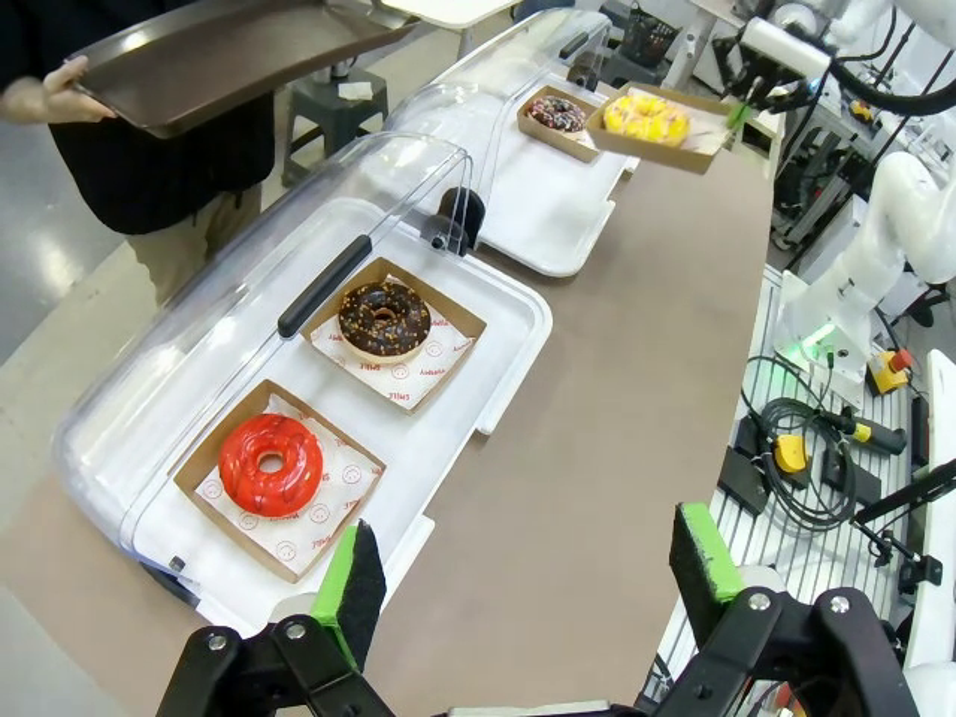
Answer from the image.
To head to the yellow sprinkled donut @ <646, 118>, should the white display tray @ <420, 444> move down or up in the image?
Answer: up
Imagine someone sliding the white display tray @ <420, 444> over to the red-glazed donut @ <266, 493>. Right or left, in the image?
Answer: left
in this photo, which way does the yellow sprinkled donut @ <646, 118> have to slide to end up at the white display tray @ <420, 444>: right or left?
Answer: left
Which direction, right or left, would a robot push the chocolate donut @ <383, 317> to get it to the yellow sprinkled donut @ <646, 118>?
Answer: right
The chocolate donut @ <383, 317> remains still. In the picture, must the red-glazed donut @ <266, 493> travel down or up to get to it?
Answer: up
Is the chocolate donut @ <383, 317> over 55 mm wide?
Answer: yes
